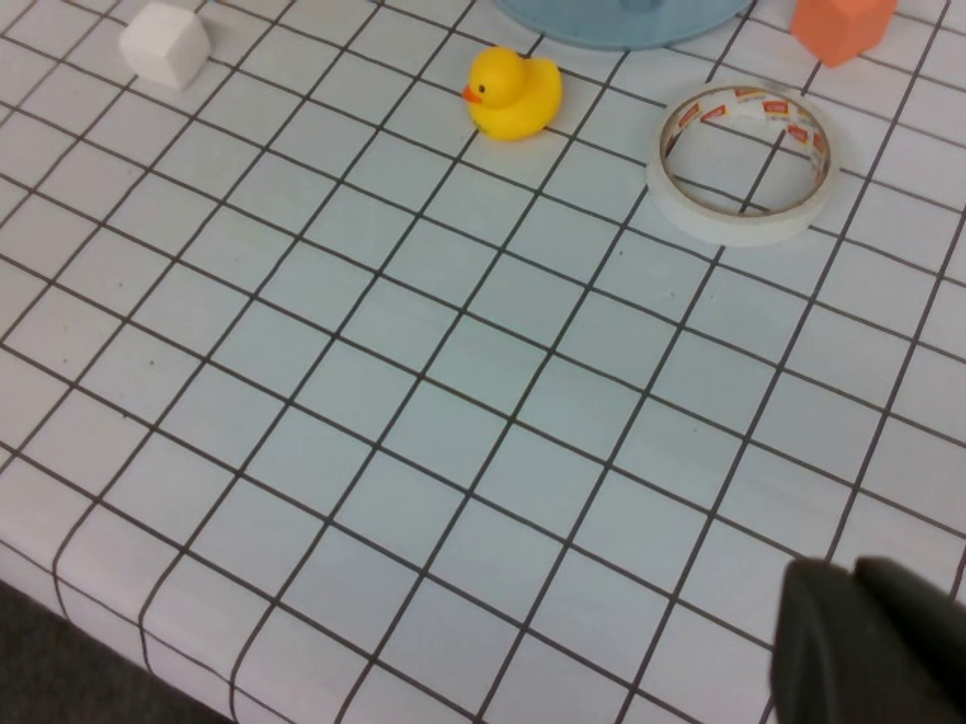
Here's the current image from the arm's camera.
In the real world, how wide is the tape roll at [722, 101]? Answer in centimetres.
Just about 9.1 cm.
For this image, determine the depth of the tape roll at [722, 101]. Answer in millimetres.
About 485 mm from the camera.
